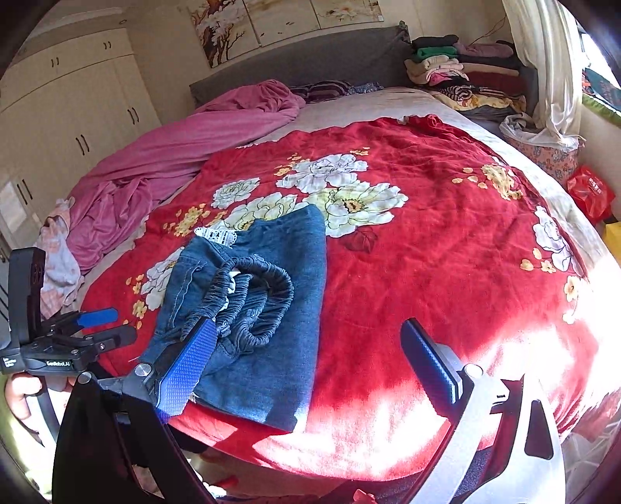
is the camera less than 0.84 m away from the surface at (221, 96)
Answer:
No.
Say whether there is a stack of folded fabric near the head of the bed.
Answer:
Yes, there is a stack of folded fabric near the head of the bed.
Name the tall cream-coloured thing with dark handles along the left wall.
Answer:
It is a wardrobe with several doors.
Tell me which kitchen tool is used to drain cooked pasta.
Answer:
A colander
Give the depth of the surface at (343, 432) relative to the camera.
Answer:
Approx. 0.143 m.
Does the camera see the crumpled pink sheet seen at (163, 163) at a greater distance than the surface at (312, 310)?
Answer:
Yes.
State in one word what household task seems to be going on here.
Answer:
Folding
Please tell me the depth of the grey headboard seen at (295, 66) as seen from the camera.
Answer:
Approx. 1.595 m.
